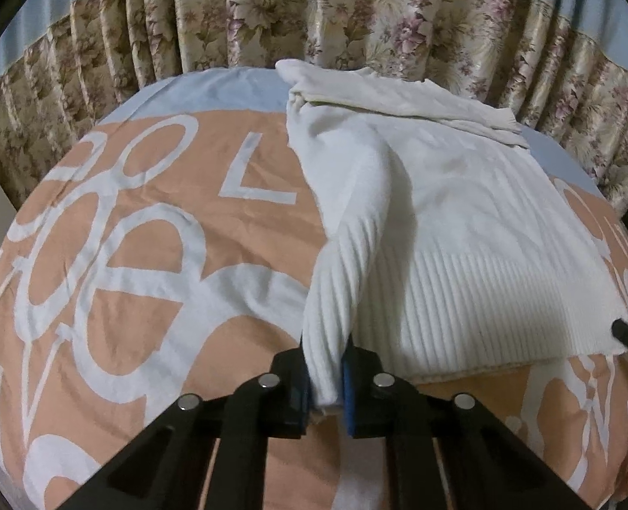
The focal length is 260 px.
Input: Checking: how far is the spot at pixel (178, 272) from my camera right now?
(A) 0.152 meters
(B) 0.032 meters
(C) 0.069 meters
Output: A
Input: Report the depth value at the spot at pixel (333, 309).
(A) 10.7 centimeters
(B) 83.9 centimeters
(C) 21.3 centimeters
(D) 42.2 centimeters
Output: A
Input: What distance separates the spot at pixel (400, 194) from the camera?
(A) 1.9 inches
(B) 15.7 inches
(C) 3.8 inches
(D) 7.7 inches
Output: D
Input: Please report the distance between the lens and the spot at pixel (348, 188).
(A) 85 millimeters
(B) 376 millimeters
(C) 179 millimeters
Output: C
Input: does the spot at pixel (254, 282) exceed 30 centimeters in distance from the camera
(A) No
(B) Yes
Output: A
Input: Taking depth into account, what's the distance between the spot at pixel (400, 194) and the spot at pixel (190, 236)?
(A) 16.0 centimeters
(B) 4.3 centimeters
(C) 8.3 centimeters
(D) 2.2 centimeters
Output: A
